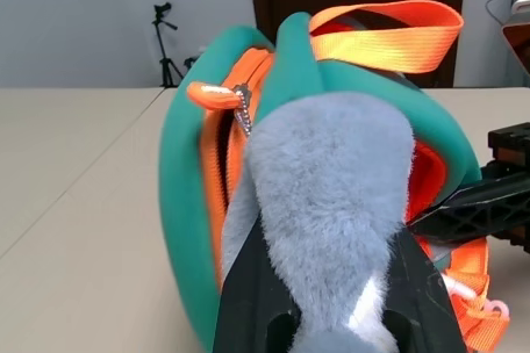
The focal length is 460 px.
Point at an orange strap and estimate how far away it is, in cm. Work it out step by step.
Location: (414, 49)
Opposite edges: (313, 36), (456, 36)
Span in the image = 456 - 313 = 143 px
True span ≈ 6.7 cm
Distance = focal length · true span / span in the image = 460 · 6.7 / 143 = 21.6 cm
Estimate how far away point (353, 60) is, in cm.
21.4
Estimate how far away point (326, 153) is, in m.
0.105
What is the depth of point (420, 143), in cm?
20.6
